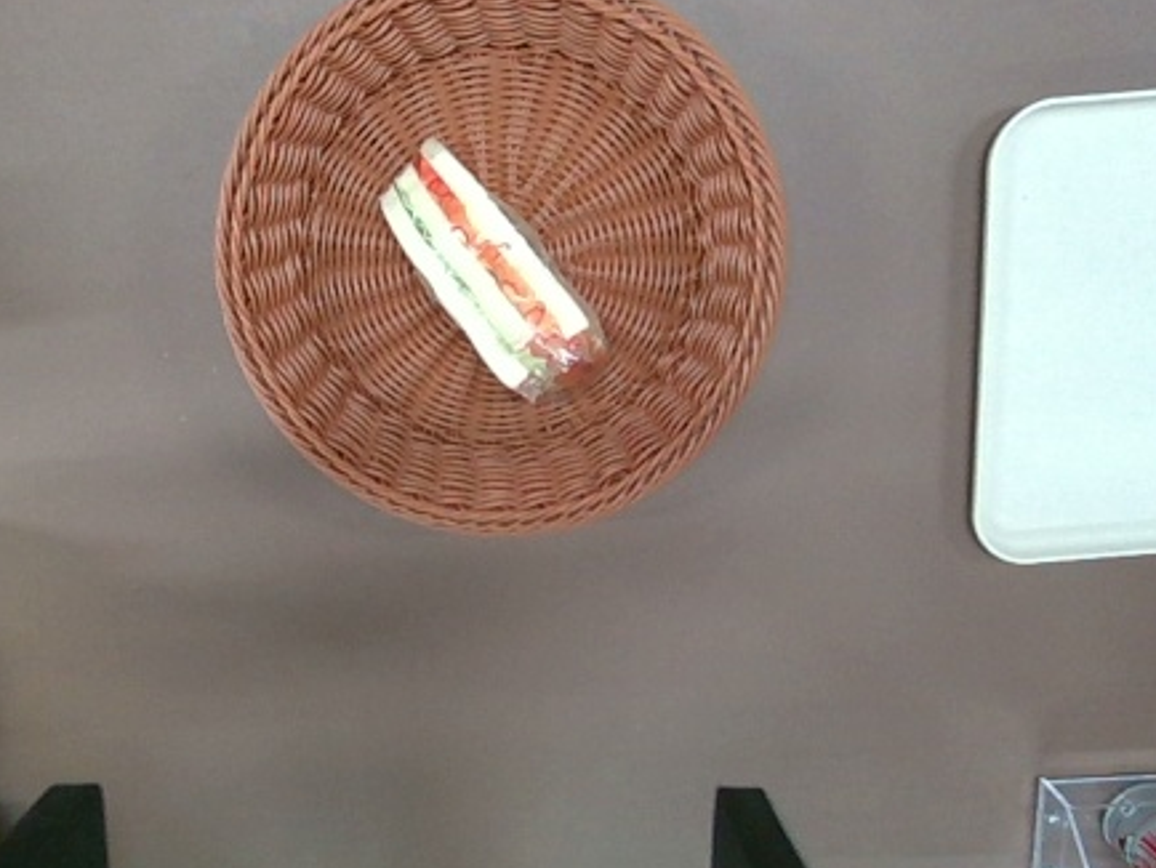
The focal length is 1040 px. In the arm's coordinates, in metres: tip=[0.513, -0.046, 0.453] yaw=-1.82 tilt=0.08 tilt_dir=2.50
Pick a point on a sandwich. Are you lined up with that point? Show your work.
Sandwich: at (488, 270)
Going straight down, the gripper lands at: (493, 377)
Gap right in the image ~ 0.000 m
Gap up in the image ~ 0.064 m
Image right, in the arm's axes = (cos(yaw), sin(yaw)) = (cos(-1.82), sin(-1.82)) = (-0.247, -0.969)
Image up, in the arm's axes = (-sin(yaw), cos(yaw)) = (0.969, -0.247)
Move = gap right * image right + gap up * image up = 0.000 * (-0.247, -0.969) + 0.064 * (0.969, -0.247) = (0.062, -0.016) m
New position = tip + move = (0.513, -0.046) + (0.062, -0.016) = (0.575, -0.062) m
Length of the move = sqrt(0.062**2 + (-0.016)**2) = 0.064 m
Lined up (within 0.02 m)? 0.064 >= 0.02, so no
